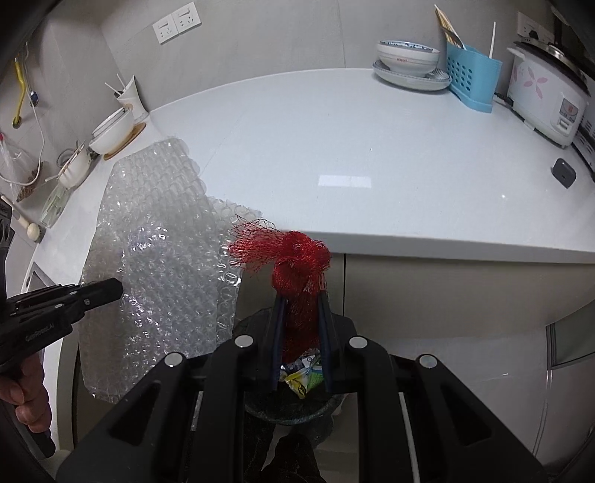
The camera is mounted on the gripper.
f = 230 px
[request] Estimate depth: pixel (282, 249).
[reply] Approx. 0.121 metres.
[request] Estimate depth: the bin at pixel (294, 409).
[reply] Approx. 0.438 metres.
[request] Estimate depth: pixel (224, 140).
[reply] Approx. 0.344 metres.
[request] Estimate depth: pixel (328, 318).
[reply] Approx. 0.090 metres.
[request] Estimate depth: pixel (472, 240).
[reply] Approx. 0.184 metres.
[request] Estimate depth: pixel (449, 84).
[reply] Approx. 0.334 metres.
